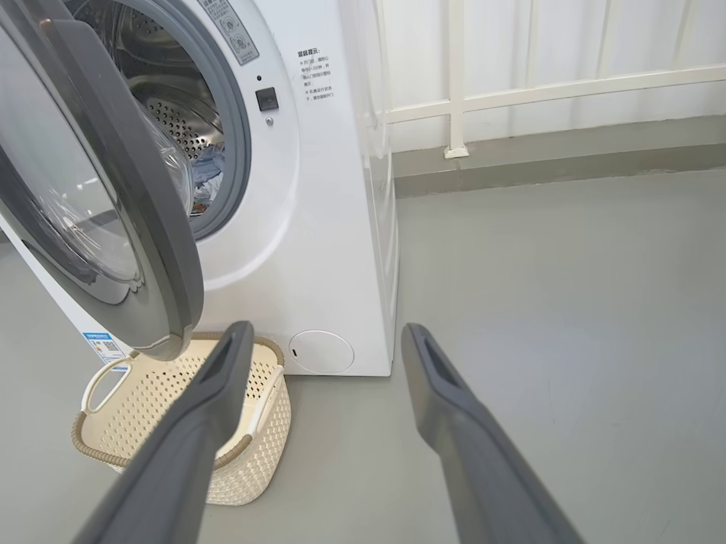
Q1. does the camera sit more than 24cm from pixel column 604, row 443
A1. Yes

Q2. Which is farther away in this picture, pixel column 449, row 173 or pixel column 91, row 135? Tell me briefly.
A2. Probably pixel column 449, row 173.

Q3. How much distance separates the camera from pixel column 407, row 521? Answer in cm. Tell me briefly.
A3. Around 44.9cm.

